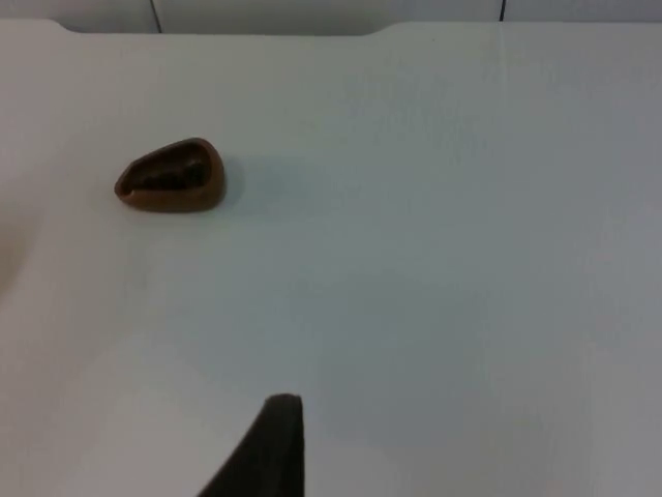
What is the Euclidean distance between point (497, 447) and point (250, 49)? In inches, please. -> About 19.6 inches
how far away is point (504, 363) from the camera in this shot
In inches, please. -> About 17.4 inches
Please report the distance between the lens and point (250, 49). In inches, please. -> About 27.5 inches
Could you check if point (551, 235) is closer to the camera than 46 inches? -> Yes
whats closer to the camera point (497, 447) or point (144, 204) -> Point (497, 447)
